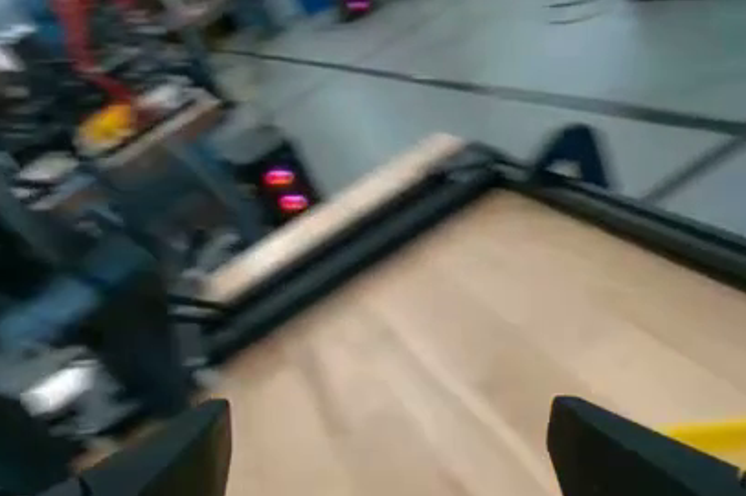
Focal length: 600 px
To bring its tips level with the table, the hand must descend 0.182 meters.
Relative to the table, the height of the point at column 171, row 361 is 0.156 meters.
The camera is 0.258 meters above the table.
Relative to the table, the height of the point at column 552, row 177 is 0.017 meters.
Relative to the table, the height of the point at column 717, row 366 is 0.000 meters.
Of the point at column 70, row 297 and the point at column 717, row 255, the point at column 70, row 297 is higher.
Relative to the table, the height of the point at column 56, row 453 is 0.147 meters.
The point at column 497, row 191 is 0.000 meters above the table.
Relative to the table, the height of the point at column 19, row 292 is 0.205 meters.
